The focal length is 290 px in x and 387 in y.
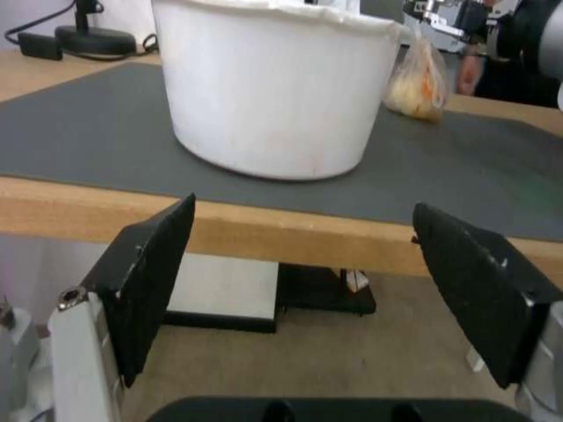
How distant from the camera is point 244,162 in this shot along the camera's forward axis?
0.736 ft

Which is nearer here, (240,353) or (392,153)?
(392,153)

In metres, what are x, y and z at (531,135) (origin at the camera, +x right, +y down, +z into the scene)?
(0.442, -0.100, 0.498)

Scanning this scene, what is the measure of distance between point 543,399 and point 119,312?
0.361 ft

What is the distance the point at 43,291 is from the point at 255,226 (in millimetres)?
1148

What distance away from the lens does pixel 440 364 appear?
3.609ft

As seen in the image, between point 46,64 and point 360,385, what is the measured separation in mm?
1064

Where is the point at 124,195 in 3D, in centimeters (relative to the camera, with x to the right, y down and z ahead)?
(-11.0, -0.8, 19.9)

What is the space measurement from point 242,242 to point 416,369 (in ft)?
3.679

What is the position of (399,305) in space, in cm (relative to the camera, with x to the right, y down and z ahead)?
(54.5, 32.9, 131.1)

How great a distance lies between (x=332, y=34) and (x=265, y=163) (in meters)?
0.083

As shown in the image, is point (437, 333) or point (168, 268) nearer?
point (168, 268)

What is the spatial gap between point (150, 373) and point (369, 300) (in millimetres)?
876

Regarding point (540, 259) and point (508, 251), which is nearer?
point (508, 251)

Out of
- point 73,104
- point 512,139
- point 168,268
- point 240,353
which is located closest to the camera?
point 168,268

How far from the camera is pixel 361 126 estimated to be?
23.9cm

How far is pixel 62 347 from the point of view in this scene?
0.066 metres

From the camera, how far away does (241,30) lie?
179 mm

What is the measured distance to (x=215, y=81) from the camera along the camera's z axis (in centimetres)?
20.0

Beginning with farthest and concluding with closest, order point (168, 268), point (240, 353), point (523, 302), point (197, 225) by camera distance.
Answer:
1. point (240, 353)
2. point (197, 225)
3. point (168, 268)
4. point (523, 302)

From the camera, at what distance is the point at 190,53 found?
199 millimetres

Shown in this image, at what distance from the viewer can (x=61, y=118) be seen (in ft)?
0.899

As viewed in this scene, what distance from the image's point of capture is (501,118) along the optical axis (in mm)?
579
